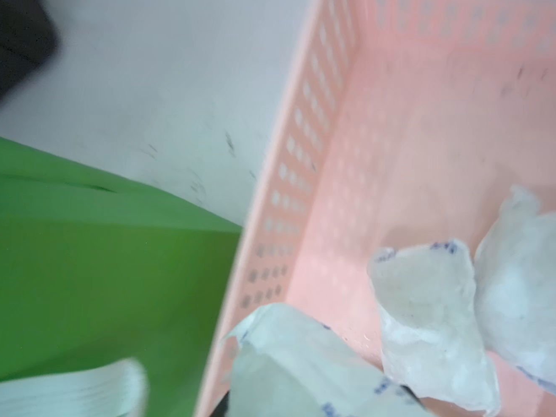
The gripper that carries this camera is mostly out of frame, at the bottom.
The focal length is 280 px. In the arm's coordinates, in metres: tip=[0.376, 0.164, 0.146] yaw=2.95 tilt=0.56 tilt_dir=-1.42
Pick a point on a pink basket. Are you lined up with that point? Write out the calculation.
Pink basket: at (450, 97)
Spot straight below the gripper: (352, 321)
Gap right in the image ≈ 0.073 m
Gap up in the image ≈ 0.156 m
Image right, in the arm's axes = (cos(yaw), sin(yaw)) = (cos(2.95), sin(2.95)) = (-0.982, 0.190)
Image up, in the arm's axes = (-sin(yaw), cos(yaw)) = (-0.190, -0.982)
Move = gap right · image right + gap up · image up = 0.073 · (-0.982, 0.190) + 0.156 · (-0.190, -0.982) = (-0.101, -0.139) m
Target = tip + move = (0.376, 0.164) + (-0.101, -0.139) = (0.275, 0.025) m
Length of the move = √((-0.101)² + (-0.139)²) = 0.172 m
Lined up (within 0.02 m)? 0.172 ≥ 0.02, so no
